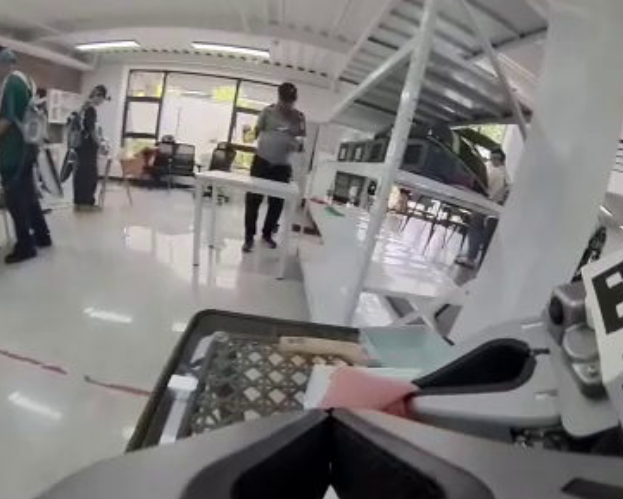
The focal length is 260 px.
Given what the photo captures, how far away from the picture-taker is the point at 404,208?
3906 millimetres

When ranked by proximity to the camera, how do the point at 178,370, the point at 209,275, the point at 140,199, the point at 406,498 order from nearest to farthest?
1. the point at 406,498
2. the point at 178,370
3. the point at 209,275
4. the point at 140,199

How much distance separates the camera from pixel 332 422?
89 mm

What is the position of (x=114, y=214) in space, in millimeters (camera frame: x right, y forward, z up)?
(-2465, 2870, 477)

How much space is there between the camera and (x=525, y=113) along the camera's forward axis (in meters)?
0.754

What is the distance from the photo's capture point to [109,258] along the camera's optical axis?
1.920 metres

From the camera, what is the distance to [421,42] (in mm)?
628

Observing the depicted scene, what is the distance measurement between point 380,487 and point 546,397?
114 millimetres

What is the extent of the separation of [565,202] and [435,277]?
0.685m

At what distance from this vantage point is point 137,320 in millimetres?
1348

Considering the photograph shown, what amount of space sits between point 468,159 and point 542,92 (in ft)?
1.195

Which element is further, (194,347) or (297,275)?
(297,275)

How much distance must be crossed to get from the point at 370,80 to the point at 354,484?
134.9 centimetres

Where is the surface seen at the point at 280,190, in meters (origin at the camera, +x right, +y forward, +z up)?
(-0.243, 2.018, 0.460)

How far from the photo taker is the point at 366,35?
1353mm

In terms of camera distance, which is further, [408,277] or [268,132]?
[268,132]

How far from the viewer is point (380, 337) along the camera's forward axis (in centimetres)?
52.5

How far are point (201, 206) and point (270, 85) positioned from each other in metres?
3.614

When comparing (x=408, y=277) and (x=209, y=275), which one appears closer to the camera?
(x=408, y=277)

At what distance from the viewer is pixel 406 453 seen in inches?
2.32

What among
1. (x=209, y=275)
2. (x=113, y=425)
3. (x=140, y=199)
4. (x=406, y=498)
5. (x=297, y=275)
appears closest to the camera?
(x=406, y=498)

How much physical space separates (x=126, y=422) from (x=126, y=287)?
1.092 metres

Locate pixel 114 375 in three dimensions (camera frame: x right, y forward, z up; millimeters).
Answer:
(-914, 956, -553)
